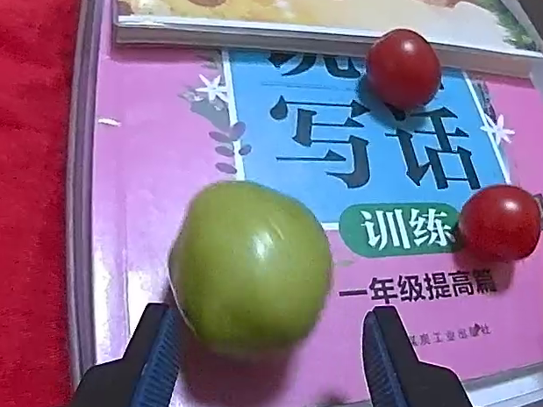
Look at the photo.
Imagine sliding the green fruit at (250, 254) to where the red tomato at (401, 64) is: how far left/right, up/down and forward/back does it go, by the camera's axes?
[a] 5.2 cm to the right, 5.9 cm up and 7.6 cm forward [b] 5.2 cm to the right, 5.9 cm down and 7.6 cm forward [c] 5.2 cm to the left, 5.9 cm down and 7.6 cm forward [d] 5.2 cm to the left, 5.9 cm up and 7.6 cm forward
[a] 5.2 cm to the right, 5.9 cm up and 7.6 cm forward
In the robot's view, is the green fruit at (250, 254) narrower than 2 cm?
[a] Yes [b] No
[b] No
